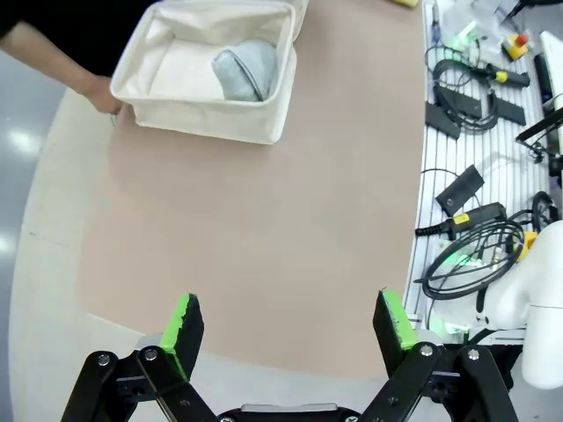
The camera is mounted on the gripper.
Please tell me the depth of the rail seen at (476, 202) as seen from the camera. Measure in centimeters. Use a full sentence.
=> The range from the camera to the rail seen at (476, 202) is 69.1 centimeters.
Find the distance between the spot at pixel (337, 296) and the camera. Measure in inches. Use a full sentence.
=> The z-distance from the camera to the spot at pixel (337, 296) is 20.6 inches.
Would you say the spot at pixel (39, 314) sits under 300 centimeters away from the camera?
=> Yes
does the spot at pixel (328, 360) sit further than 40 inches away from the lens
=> No
